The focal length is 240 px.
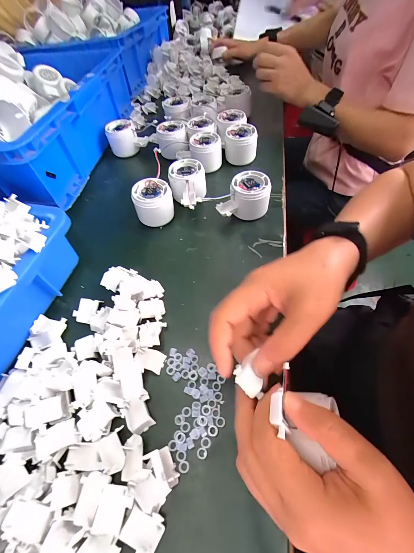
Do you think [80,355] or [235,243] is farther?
[235,243]

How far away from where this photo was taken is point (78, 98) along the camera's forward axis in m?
0.399

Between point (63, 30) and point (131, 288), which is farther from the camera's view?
point (63, 30)

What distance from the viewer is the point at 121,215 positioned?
40.2 cm

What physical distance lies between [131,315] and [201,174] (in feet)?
0.802

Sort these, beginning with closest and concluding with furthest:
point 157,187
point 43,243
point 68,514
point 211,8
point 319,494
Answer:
point 319,494 → point 68,514 → point 43,243 → point 157,187 → point 211,8

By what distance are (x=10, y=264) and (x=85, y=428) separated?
181mm

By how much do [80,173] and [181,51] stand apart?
541mm

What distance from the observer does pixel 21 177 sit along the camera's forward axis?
0.356 metres

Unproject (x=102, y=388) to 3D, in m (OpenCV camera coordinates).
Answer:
(-0.105, 0.112, 0.246)

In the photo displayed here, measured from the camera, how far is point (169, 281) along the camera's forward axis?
12.91 inches

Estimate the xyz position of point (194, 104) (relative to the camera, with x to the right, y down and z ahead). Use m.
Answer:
(-0.026, -0.361, 0.515)

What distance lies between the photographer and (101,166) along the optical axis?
507 millimetres

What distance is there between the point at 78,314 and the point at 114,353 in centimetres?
8.1

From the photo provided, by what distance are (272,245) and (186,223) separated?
14.2 cm

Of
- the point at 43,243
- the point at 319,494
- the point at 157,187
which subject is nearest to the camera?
the point at 319,494

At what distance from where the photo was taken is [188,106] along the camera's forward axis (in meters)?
0.517

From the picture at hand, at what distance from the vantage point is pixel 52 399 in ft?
0.786

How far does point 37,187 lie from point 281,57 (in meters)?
0.477

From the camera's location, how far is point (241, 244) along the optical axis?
35.4 centimetres

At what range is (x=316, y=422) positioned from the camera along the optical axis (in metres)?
0.154

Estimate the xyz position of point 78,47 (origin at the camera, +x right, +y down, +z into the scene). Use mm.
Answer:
(-280, -497, 532)

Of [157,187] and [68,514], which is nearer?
[68,514]
